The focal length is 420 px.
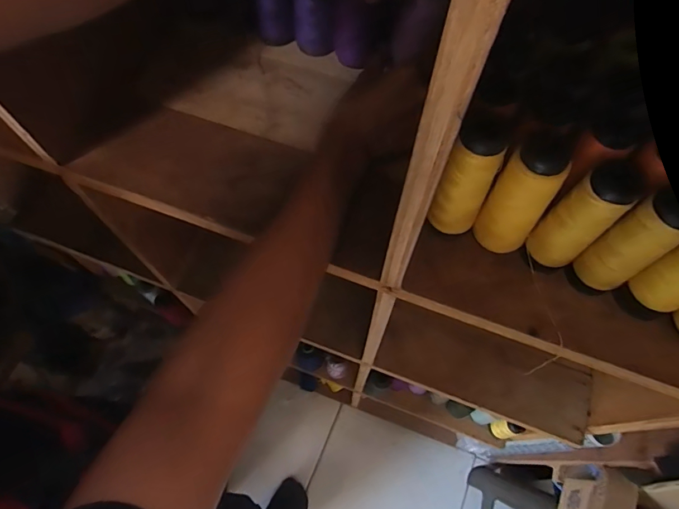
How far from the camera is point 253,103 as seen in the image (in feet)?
1.441

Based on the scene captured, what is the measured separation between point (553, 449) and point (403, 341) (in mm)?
404

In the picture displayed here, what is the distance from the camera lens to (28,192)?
2.409 ft

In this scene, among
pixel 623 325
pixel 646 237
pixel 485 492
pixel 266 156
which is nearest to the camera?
pixel 646 237

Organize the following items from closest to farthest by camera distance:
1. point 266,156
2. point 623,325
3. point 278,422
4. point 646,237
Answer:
point 646,237 → point 623,325 → point 266,156 → point 278,422

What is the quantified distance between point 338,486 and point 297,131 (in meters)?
1.134

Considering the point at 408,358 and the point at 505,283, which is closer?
the point at 505,283

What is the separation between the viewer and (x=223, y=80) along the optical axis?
1.494ft

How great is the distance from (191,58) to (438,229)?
340 mm

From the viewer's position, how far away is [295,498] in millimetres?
1117

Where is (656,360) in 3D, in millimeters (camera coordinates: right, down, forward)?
(248, 83, 330)

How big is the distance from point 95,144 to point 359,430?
44.77 inches

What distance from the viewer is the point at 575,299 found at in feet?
1.156

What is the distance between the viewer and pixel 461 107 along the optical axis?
171mm

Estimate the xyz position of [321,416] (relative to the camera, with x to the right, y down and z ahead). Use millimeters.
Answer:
(-50, 459, 1198)

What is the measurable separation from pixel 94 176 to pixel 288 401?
37.26 inches

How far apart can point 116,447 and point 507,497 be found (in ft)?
3.245

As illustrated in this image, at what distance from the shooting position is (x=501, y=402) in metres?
0.609

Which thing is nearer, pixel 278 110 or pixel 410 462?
pixel 278 110

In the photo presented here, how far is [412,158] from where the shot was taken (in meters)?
0.209

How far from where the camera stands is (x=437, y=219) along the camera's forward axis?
0.357m

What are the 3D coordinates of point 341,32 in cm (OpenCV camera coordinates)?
(0.2, -22.9, 43.6)

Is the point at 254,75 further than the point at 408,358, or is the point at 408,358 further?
the point at 408,358
